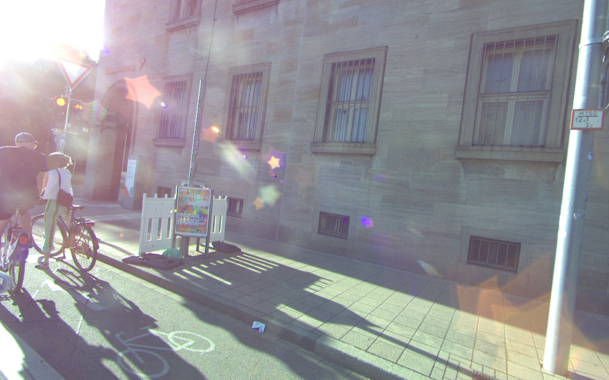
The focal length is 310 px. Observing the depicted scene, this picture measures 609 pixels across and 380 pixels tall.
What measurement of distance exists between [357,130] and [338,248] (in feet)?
9.21

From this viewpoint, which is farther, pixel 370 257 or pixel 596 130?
pixel 370 257

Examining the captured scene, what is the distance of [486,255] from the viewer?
6.04 meters

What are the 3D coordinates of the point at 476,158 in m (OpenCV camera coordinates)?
(3.26, -0.74, 5.99)

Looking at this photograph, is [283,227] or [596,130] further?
[283,227]

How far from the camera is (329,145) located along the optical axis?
760 cm

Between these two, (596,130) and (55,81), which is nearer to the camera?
(596,130)

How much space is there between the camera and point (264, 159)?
28.8 feet

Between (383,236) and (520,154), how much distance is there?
296 cm

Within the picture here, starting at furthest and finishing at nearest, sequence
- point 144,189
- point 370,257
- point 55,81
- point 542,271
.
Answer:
point 55,81 > point 144,189 > point 370,257 > point 542,271

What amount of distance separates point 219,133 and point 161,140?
8.96 ft

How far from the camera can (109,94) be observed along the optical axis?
13297 millimetres

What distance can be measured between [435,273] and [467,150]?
2.42m

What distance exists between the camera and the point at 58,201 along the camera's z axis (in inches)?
182

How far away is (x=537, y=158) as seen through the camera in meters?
5.50

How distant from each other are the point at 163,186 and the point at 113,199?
5208 mm

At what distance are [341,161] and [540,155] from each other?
3.87 metres

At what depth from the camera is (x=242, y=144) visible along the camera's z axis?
29.8ft

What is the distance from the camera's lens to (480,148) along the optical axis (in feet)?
19.4

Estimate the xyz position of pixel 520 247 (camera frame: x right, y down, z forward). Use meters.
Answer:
(3.92, 0.85, 5.70)

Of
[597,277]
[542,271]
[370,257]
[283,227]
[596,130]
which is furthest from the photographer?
[283,227]

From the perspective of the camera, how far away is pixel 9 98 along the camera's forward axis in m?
32.0

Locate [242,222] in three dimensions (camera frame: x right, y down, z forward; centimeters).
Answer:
(-183, 68, 903)
